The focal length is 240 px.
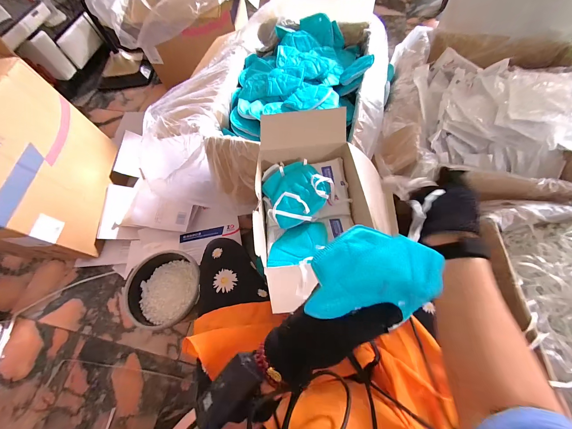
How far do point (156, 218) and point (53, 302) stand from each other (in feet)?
1.78

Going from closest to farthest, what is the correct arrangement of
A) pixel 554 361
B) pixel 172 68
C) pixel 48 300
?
pixel 554 361 < pixel 48 300 < pixel 172 68

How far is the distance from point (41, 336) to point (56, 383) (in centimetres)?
19.7

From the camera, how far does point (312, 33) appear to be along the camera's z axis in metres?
0.83

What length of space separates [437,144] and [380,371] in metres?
0.55

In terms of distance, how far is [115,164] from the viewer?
1127 mm

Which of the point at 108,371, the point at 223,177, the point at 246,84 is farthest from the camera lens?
the point at 108,371

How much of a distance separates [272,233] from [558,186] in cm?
58.4

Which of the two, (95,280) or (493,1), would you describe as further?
(95,280)

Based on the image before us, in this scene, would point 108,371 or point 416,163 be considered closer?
point 416,163

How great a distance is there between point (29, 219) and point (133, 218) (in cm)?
31.7

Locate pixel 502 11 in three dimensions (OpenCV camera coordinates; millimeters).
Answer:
(623, -583, 693)

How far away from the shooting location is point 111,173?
3.641ft

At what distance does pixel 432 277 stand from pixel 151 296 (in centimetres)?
84.8

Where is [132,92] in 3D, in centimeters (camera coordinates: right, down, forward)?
(-96.9, -77.1, 152.4)

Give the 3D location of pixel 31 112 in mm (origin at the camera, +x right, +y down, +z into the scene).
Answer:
(-879, -352, 832)

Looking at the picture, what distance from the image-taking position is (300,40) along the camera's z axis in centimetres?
79.0

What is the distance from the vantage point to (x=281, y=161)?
1.781 ft

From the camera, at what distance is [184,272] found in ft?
2.73

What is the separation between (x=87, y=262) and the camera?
3.385 ft

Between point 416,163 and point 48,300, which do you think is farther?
point 48,300

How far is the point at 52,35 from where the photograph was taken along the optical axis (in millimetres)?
1427

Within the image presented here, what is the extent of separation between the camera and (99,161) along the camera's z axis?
3.459 ft
